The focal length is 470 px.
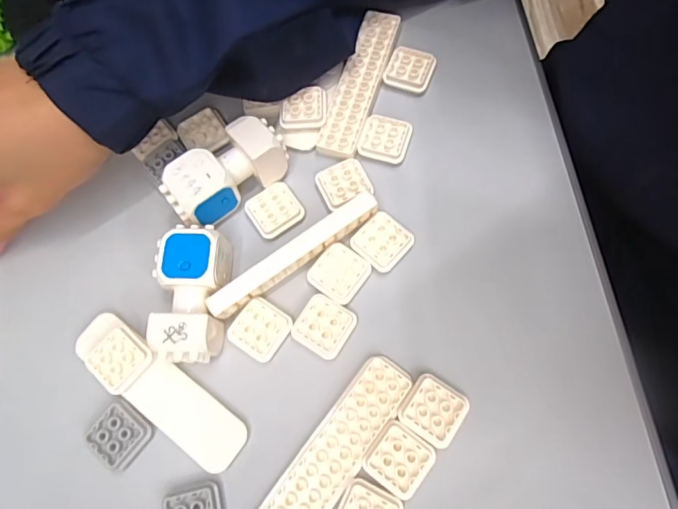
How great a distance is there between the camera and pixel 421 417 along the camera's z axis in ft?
0.748

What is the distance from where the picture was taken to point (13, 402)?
25.2cm

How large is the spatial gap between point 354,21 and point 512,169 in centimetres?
13.5

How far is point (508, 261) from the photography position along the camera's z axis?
259 millimetres

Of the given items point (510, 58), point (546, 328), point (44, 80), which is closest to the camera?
point (44, 80)

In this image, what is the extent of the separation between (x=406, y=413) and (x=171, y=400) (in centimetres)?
12.1

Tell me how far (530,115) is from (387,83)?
0.090m

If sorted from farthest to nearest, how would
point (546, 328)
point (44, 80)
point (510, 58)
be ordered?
1. point (510, 58)
2. point (546, 328)
3. point (44, 80)

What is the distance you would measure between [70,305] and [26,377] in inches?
1.72

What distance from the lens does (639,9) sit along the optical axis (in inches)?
8.79

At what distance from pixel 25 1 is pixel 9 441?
0.273m

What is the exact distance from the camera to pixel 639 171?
247 millimetres

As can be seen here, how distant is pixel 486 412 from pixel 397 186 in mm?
131

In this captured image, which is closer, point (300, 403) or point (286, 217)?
point (300, 403)

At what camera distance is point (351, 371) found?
0.797ft

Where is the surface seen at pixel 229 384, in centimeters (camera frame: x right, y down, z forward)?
(-5.7, 6.8, 24.5)

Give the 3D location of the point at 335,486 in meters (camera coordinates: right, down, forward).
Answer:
(-0.002, 0.111, 0.225)

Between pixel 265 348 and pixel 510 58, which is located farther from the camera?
pixel 510 58

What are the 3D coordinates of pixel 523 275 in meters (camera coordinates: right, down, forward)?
(0.100, 0.012, 0.258)

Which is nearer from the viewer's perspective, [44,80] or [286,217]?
[44,80]

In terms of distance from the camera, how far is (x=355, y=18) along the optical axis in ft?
0.979

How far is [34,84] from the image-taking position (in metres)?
0.214

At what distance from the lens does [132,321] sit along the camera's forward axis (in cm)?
26.1
